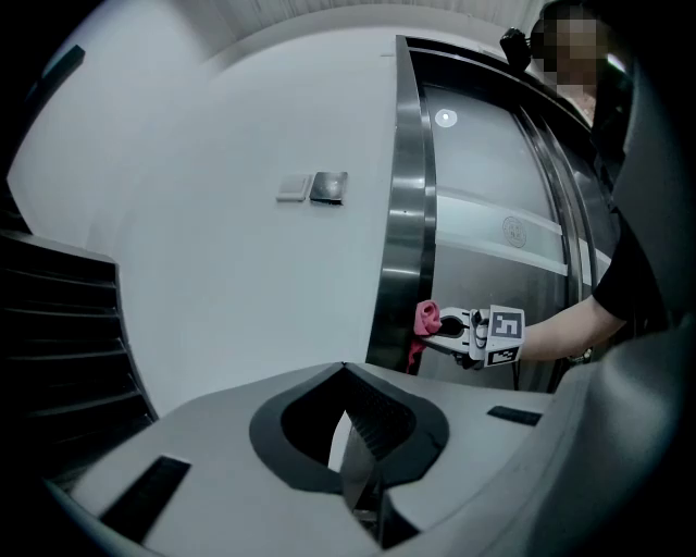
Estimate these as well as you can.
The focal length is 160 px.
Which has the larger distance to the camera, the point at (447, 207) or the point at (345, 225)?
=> The point at (447, 207).
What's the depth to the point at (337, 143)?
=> 16.2 inches.
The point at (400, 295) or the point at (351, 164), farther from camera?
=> The point at (351, 164).
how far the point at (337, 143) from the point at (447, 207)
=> 16.7 inches.
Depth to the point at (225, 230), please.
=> 16.9 inches.
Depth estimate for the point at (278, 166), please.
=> 17.0 inches.
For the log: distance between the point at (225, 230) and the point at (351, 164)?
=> 16.5 inches.
